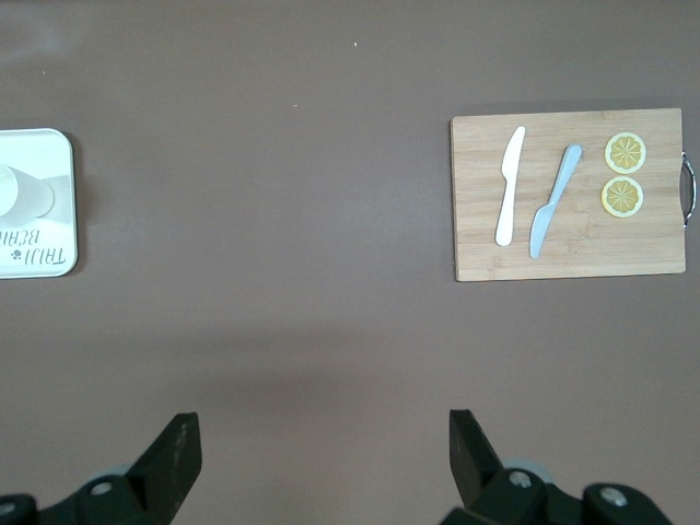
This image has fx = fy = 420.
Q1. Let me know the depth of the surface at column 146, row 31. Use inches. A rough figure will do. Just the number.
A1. 25

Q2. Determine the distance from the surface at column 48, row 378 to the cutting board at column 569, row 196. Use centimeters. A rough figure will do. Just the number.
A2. 82

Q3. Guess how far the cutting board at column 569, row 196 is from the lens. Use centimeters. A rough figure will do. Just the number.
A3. 61

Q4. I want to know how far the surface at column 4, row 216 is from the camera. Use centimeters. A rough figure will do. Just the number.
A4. 57

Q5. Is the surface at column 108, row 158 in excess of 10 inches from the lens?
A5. yes

